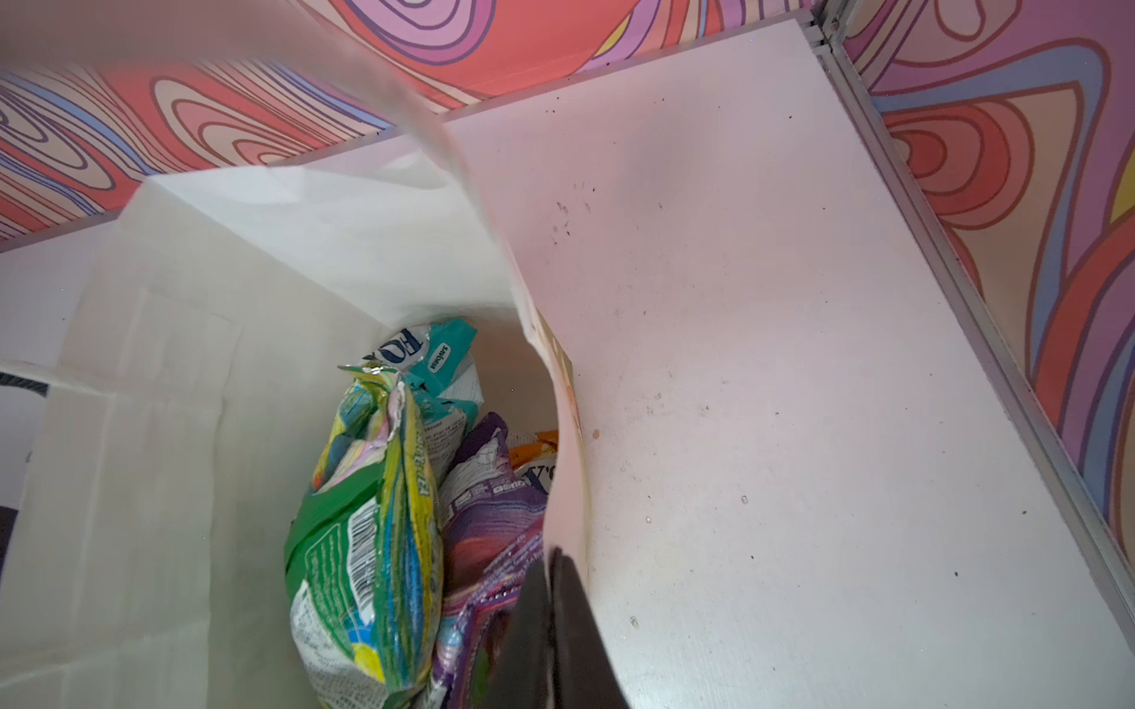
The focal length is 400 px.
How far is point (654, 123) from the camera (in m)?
0.44
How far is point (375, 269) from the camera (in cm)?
22.4
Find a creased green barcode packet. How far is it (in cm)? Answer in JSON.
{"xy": [364, 542], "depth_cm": 17.0}
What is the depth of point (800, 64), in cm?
43.0
